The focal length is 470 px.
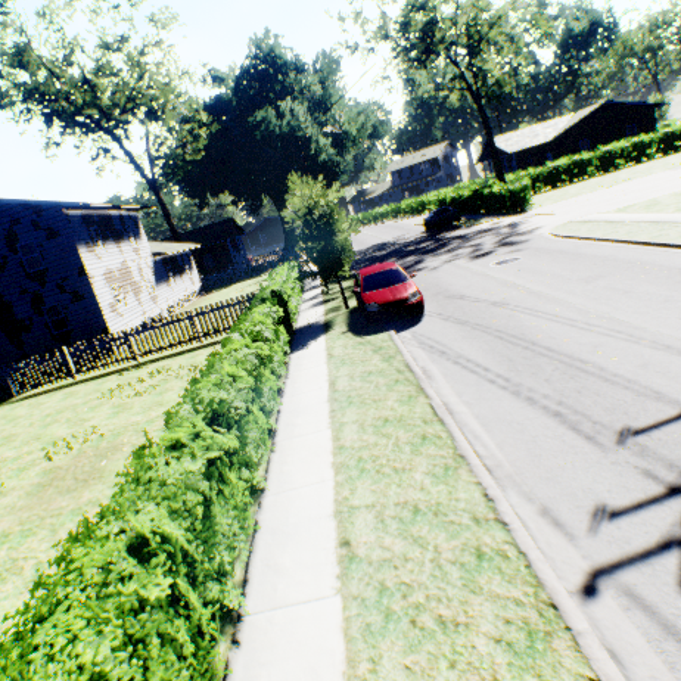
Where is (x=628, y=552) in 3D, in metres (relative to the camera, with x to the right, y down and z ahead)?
(2.79, 2.04, 4.99)

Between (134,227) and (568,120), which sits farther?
(568,120)

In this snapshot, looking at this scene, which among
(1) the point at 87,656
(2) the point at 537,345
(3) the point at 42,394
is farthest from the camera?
(3) the point at 42,394

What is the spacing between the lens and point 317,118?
66.2 metres

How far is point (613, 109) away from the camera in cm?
5139

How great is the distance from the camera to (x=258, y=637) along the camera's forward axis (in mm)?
4947

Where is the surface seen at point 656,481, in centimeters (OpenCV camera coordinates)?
(358, 158, 580)

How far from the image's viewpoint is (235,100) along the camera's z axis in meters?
59.5

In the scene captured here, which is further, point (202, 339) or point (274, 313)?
point (202, 339)

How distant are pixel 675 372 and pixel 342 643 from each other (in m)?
6.65

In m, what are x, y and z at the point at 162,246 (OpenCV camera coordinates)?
(-15.20, -8.03, 38.68)

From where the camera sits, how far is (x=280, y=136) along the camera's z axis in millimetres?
53958

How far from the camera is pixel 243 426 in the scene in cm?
722

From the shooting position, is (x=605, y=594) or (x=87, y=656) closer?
(x=87, y=656)

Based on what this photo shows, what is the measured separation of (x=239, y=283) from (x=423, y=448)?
39.4 meters

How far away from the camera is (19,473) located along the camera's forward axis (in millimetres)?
11528

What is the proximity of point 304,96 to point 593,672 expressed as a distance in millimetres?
68172

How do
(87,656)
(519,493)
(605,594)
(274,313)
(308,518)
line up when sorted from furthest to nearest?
(274,313)
(308,518)
(519,493)
(605,594)
(87,656)

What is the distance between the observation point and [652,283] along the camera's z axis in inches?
482

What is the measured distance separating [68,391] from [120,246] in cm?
1254

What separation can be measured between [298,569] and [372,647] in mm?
1432

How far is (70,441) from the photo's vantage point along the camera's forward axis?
12.9m

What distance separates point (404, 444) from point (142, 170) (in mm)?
44654
